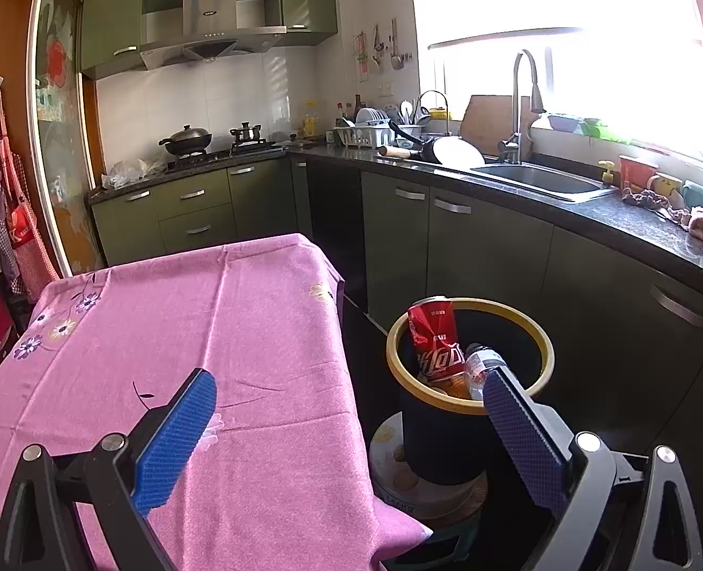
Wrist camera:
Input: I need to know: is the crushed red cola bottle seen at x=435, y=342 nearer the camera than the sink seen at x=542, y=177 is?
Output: yes
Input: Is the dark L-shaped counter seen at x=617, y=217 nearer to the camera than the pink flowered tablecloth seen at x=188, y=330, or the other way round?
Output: pink flowered tablecloth
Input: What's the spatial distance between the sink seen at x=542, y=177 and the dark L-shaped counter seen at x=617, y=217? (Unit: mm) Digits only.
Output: 486
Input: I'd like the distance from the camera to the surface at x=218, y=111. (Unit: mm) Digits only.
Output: 2024
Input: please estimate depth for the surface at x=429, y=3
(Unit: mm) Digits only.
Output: 1238
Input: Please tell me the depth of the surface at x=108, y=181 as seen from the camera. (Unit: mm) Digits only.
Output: 1596
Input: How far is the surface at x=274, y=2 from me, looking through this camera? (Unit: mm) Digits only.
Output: 1615
